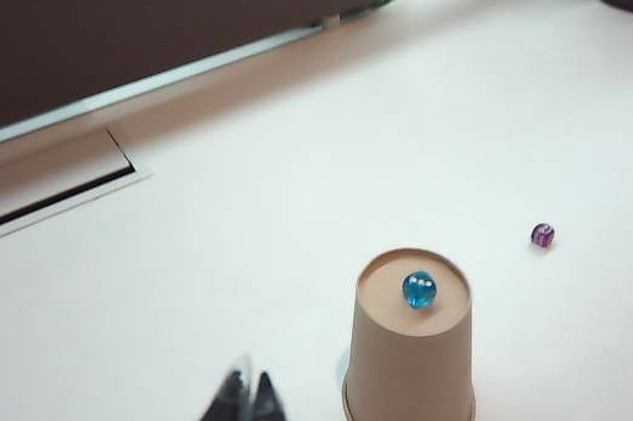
Counting the tiny blue cube @ (419, 287) and the purple die @ (543, 233), how many lie further right in the image than the purple die @ (543, 233): one or none?
=> none
After releasing the purple die @ (543, 233), which way in the camera image should the wrist move to get to the tiny blue cube @ (419, 287), right or left?
=> left
